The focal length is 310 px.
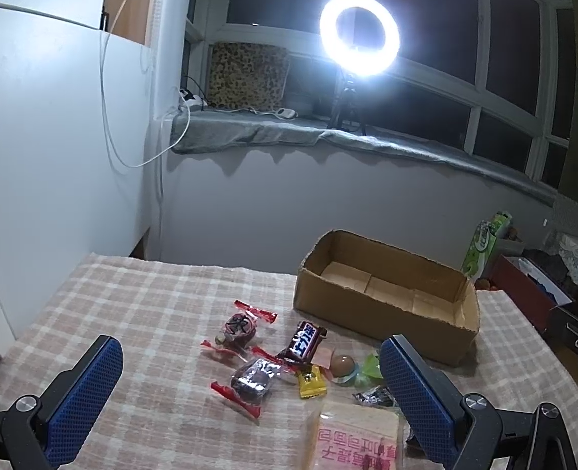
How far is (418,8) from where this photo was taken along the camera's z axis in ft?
4.209

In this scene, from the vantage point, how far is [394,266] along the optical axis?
51.0cm

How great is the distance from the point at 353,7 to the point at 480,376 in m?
1.002

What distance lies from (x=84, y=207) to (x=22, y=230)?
6.95 inches

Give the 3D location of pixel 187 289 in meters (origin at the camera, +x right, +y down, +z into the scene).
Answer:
(-0.144, 0.078, 0.416)

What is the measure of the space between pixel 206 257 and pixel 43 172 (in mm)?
641

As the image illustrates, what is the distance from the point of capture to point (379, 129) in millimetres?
1562

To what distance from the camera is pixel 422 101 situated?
1518mm

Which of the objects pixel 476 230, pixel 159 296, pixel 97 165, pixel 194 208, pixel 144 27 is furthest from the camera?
pixel 476 230

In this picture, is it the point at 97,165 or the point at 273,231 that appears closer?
the point at 97,165

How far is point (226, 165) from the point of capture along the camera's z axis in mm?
820

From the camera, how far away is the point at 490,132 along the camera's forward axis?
5.301 feet

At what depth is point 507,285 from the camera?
33.64 inches

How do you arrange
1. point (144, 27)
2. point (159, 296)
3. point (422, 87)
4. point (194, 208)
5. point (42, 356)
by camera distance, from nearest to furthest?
point (42, 356), point (159, 296), point (144, 27), point (194, 208), point (422, 87)

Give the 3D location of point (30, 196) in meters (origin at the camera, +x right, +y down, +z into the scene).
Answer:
(-0.324, -0.054, 0.285)

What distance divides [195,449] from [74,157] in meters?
0.443

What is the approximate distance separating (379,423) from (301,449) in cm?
7.3

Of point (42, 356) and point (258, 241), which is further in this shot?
point (258, 241)

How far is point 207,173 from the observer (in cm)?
82.2

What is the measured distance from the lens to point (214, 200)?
0.856 meters

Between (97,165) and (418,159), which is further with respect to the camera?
(418,159)

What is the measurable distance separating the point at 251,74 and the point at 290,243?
89.3 cm

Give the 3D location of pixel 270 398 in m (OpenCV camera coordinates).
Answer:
(-0.015, 0.164, 0.279)
